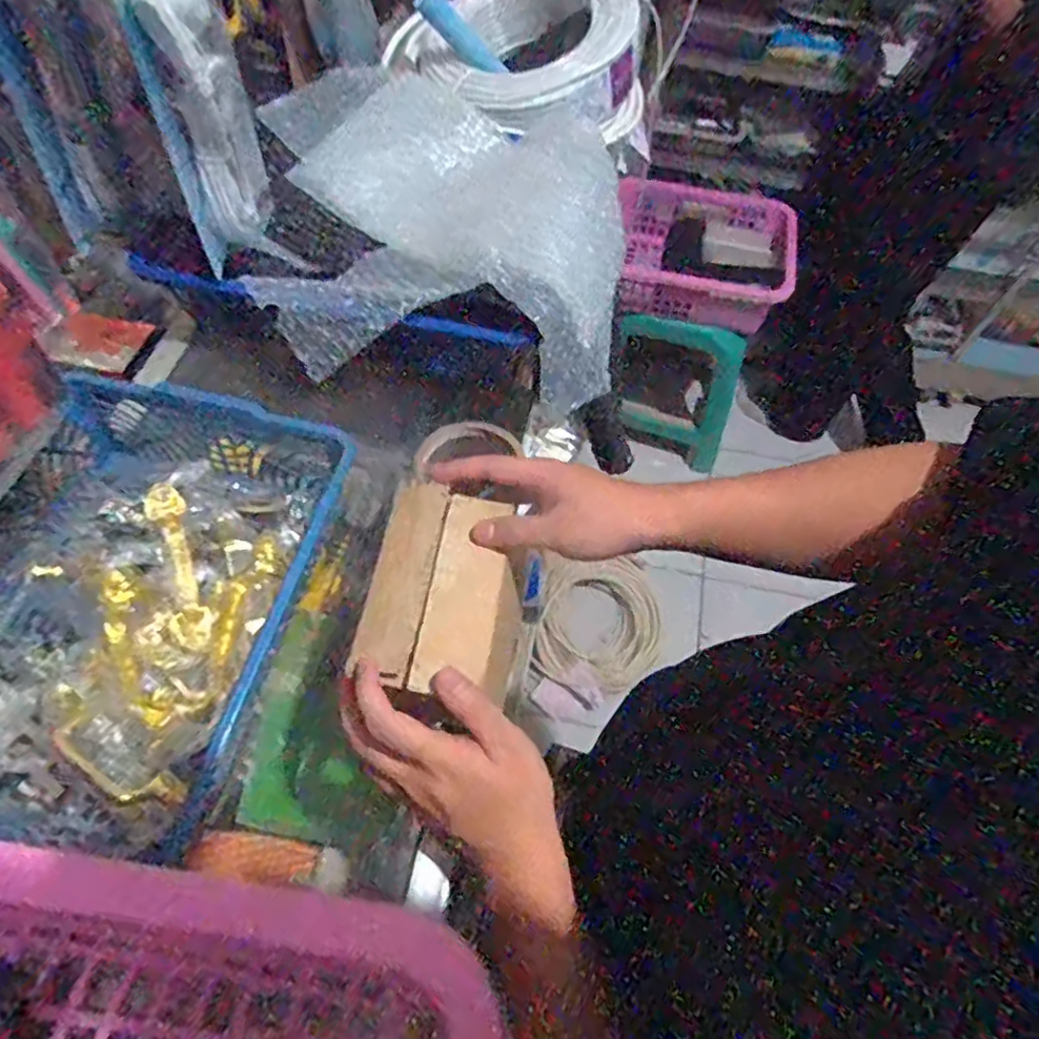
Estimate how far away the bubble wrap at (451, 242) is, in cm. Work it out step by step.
Endpoints: (243, 281), (618, 281)
Physical span ≈ 34.4 cm
Apparent span = 618 - 243 = 375 px
Focal length ≈ 660 px
Depth = focal length · physical span / apparent span = 660 · 34.4 / 375 = 60.5 cm
